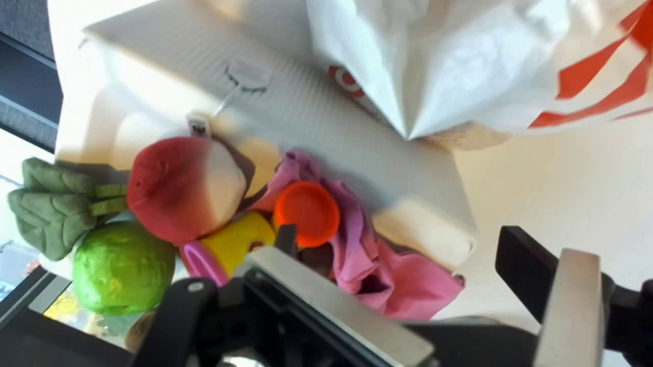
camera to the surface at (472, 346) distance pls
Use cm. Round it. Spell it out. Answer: Nine centimetres.
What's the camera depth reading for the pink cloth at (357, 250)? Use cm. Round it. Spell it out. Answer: Thirty centimetres.
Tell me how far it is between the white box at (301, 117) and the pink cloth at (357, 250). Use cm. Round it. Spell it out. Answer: Twelve centimetres.
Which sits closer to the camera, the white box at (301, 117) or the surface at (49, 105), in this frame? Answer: The white box at (301, 117).
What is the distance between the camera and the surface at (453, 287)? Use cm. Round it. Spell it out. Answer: Thirty-three centimetres.
